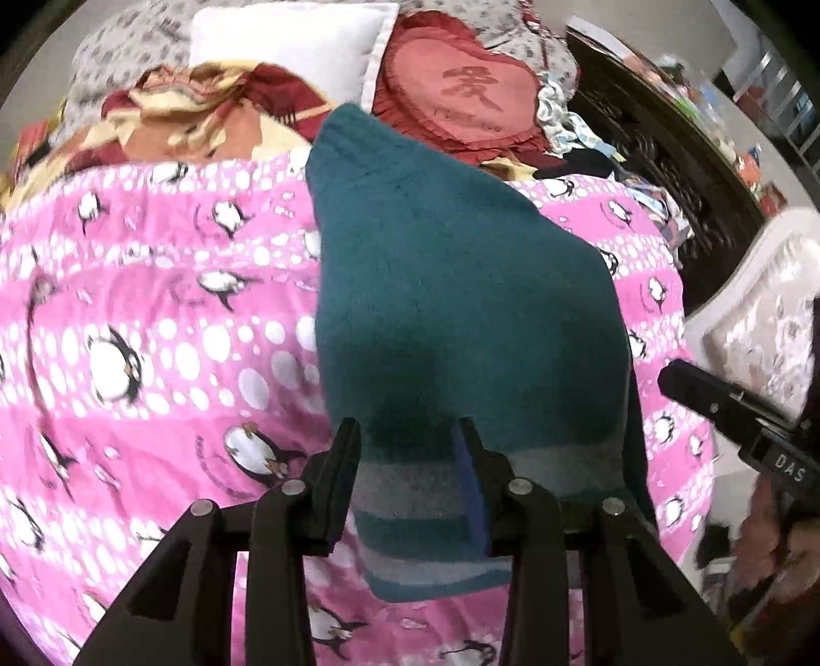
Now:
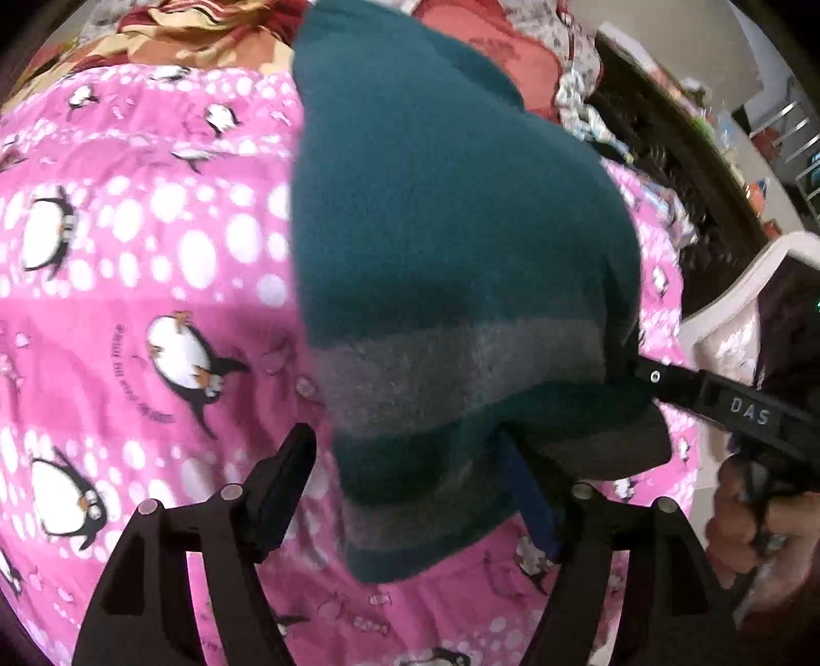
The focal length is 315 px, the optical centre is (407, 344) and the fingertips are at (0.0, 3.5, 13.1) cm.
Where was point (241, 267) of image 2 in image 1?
[287, 390]
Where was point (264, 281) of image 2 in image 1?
[307, 400]
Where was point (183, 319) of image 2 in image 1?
[251, 429]
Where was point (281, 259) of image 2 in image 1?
[317, 383]
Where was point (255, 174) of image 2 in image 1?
[282, 308]
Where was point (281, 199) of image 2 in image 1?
[307, 332]
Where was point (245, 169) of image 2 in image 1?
[272, 301]
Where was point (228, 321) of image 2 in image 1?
[285, 427]
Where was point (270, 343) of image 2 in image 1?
[318, 438]
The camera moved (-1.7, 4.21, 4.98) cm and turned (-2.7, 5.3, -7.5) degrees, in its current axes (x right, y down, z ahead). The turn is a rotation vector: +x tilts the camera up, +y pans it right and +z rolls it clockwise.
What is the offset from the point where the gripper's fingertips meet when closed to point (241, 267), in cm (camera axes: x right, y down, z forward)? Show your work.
Same point in image 1: (287, 390)
Lens distortion: too large to triangulate
Depth ≈ 11.7 cm
Right of the camera ≈ -7.0 cm
Down from the camera ≈ -3.2 cm
Offset = (right, down, depth) - fingertips = (-7.0, -3.2, 11.7) - (0.0, 3.5, 13.1) = (-7.0, -6.7, -1.4) cm
If I closed now, would that point be between the fingertips? no
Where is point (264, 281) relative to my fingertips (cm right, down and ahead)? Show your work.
Same point in image 1: (307, 400)
Lens distortion: too large to triangulate
Depth ≈ 12.3 cm
Right of the camera ≈ -6.1 cm
Down from the camera ≈ -2.7 cm
Offset = (right, down, depth) - fingertips = (-6.1, -2.7, 12.3) - (0.0, 3.5, 13.1) = (-6.1, -6.2, -0.8) cm
If I closed now, would that point be between the fingertips? no
